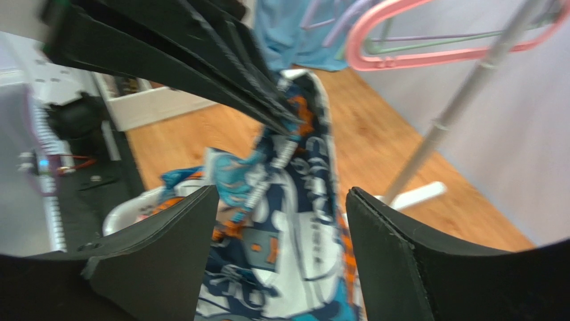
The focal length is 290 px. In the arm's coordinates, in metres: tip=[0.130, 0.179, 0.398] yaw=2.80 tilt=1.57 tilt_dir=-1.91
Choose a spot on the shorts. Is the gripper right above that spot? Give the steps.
Shorts: at (294, 227)
Spot straight below the gripper: (261, 250)
Error right in the image ≈ 0.022 m
Error up in the image ≈ 0.013 m
Image right, in the arm's axes = (cos(yaw), sin(yaw)) = (cos(2.80), sin(2.80)) = (-0.942, 0.335)
Image up, in the arm's axes = (-sin(yaw), cos(yaw)) = (-0.335, -0.942)
Move = error right × image right + error up × image up = 0.022 × (-0.942, 0.335) + 0.013 × (-0.335, -0.942) = (-0.025, -0.005) m
New position = tip + move = (0.130, 0.179) + (-0.025, -0.005) = (0.105, 0.174) m
Length of the move = √((-0.025)² + (-0.005)²) = 0.025 m
Lined up (within 0.02 m)? 0.025 ≥ 0.02, so no
